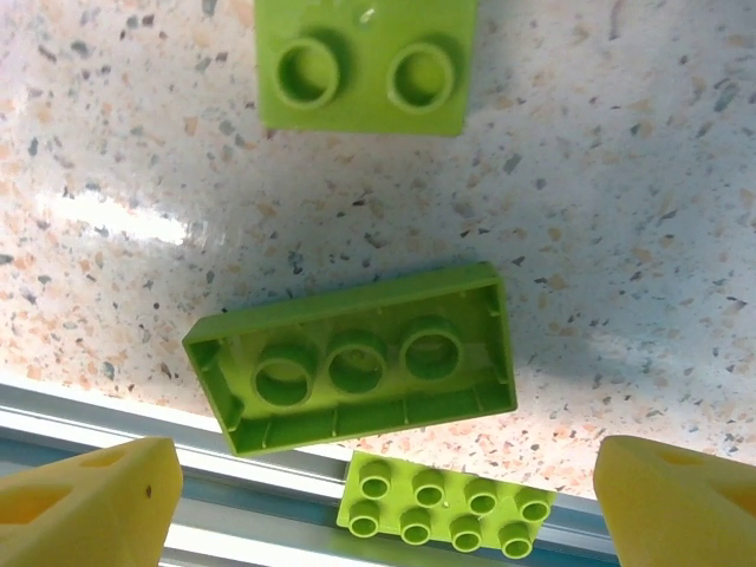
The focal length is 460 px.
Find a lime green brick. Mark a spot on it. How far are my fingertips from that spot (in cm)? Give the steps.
Where the fingertips would meet: at (386, 460), depth ≈ 9.3 cm
Lime green brick: at (416, 502), depth ≈ 13.9 cm
Forward = object depth - fingertip depth = 13.9 - 9.3 = 4.6 cm
Right of the fingertips ≈ 1.0 cm
Down from the fingertips ≈ 3.0 cm
Distance = √(forward² + right² + down²) = √(4.6² + 1.0² + 3.0²) = 5.6 cm
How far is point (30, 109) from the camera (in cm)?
8.7
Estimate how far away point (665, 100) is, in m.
0.087
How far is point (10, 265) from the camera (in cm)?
10.0
